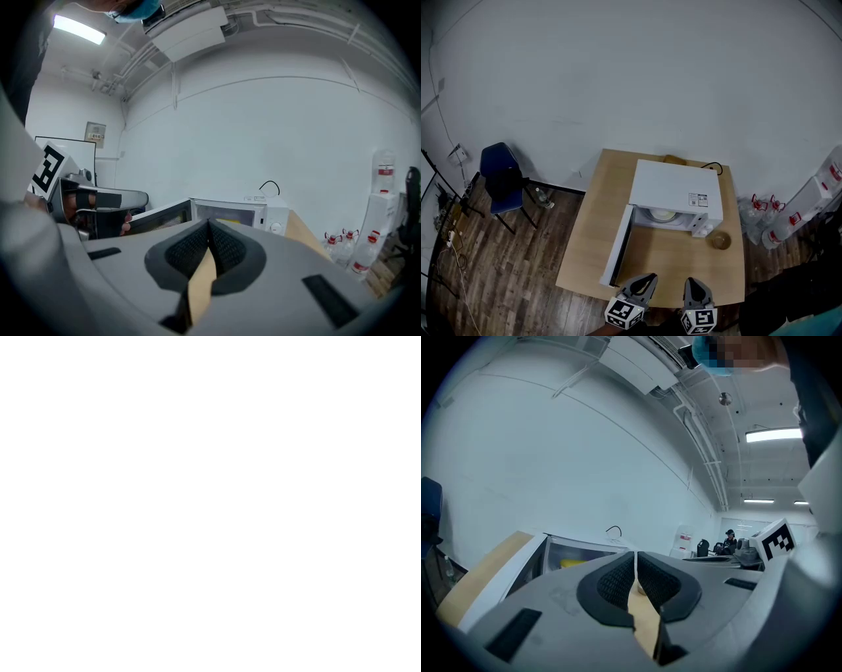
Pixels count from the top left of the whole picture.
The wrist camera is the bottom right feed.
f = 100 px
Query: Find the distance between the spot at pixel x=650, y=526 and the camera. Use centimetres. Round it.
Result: 122 cm.
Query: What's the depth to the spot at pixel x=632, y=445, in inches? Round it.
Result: 41 in.
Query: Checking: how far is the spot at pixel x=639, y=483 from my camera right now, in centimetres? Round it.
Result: 110 cm.
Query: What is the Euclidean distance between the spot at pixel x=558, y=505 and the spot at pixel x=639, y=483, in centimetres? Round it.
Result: 82 cm.
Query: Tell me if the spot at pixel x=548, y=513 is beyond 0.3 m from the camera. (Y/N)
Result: Y.
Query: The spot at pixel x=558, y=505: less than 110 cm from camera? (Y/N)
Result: Y.
